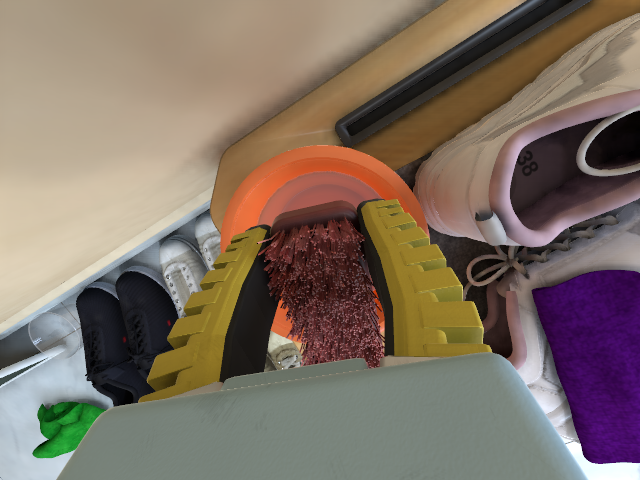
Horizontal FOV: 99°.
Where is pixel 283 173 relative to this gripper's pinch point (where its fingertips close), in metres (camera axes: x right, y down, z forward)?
(-0.028, -0.053, 0.075)

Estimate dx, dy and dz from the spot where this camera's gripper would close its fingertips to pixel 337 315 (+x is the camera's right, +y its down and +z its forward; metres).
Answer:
(0.009, 0.034, -0.012)

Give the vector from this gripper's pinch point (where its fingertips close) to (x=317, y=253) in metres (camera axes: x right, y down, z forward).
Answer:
(-0.001, 0.005, -0.024)

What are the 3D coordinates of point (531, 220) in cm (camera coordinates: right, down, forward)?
(15.4, -1.4, 20.1)

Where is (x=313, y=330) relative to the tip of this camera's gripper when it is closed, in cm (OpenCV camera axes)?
(-0.3, 4.2, -0.8)

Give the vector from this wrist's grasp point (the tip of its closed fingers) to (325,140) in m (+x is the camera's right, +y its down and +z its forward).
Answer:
(0.006, -0.095, 0.120)

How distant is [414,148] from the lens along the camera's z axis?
0.840 feet

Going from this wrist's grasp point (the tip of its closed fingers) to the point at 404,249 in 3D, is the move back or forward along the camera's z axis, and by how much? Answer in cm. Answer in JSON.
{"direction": "back", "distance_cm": 4.8}

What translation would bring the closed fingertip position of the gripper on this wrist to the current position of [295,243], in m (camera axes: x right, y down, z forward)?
(-0.010, 0.000, -0.022)

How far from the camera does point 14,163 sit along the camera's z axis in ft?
0.42

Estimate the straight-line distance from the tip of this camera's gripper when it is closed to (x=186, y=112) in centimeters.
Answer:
12.1

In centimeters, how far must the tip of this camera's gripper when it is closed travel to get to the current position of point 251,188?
9.4

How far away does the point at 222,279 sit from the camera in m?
0.10

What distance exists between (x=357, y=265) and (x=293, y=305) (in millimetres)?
37

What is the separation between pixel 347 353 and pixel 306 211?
0.245ft

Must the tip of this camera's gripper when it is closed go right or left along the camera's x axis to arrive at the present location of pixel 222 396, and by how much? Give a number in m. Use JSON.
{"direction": "left", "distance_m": 0.018}

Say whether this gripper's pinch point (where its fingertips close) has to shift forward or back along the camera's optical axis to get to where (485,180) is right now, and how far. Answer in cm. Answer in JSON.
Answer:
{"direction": "forward", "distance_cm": 2.4}

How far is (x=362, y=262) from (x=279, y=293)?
0.04 meters

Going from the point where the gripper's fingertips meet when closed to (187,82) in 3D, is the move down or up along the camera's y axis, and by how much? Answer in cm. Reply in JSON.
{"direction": "up", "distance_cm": 8.4}

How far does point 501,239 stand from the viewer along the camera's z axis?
155 mm
